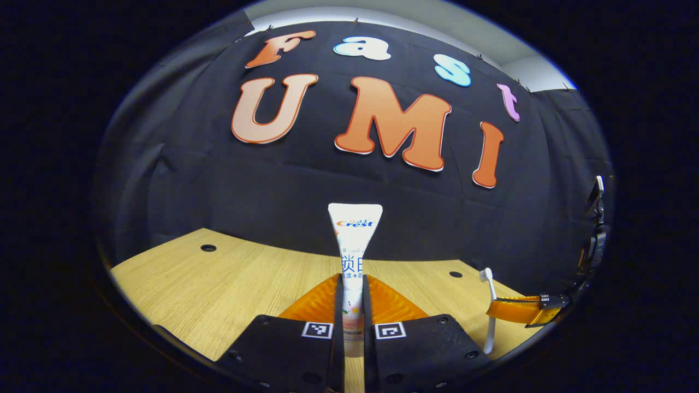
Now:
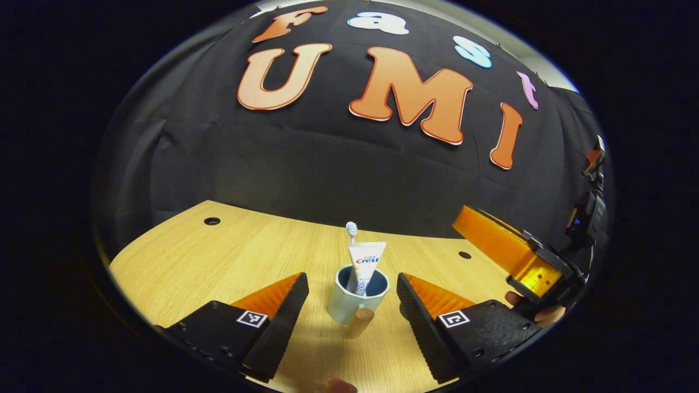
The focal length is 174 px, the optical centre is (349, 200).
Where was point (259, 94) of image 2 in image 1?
[251, 126]
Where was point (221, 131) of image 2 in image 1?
[216, 161]
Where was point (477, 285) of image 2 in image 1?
[470, 302]
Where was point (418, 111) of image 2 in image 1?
[399, 141]
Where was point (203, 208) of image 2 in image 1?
[199, 236]
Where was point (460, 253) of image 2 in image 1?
[450, 273]
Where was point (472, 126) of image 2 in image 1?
[453, 149]
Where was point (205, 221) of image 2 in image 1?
[202, 248]
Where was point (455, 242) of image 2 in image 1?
[445, 263]
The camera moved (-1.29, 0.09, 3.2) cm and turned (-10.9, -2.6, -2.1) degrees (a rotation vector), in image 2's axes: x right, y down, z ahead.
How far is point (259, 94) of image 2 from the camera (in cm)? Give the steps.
Match in image 1: (251, 126)
Lens distortion: too large to triangulate
Depth ≈ 42.5 cm
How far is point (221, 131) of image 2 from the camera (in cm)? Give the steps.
Match in image 1: (216, 161)
Lens distortion: too large to triangulate
Depth ≈ 47.0 cm
